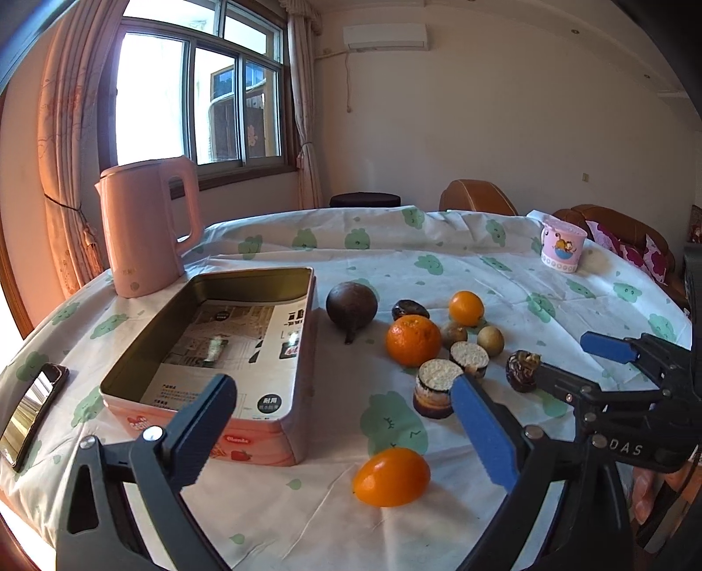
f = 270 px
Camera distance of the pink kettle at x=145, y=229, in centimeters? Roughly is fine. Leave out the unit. 32
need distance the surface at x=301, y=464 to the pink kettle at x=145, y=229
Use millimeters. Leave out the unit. 399
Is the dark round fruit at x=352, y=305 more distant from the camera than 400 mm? no
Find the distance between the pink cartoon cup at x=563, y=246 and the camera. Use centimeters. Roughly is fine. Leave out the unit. 37
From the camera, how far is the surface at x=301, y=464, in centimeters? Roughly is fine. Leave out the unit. 14
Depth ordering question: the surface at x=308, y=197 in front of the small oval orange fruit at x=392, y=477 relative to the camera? no
